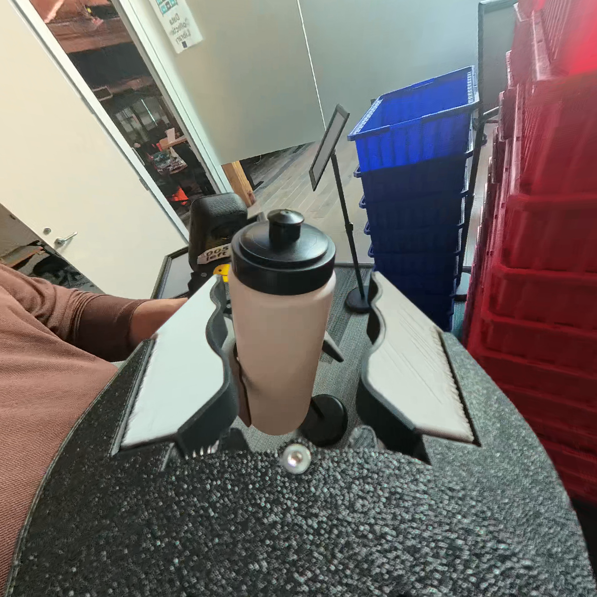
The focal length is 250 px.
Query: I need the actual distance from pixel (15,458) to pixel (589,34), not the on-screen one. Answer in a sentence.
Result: Taking depth into account, pixel (15,458) and pixel (589,34) are 19.1 inches apart.
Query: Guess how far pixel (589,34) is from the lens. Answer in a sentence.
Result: From where the picture was taken, pixel (589,34) is about 6.7 inches away.
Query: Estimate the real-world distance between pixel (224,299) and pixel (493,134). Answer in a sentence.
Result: The real-world distance between pixel (224,299) and pixel (493,134) is approximately 43.2 inches.
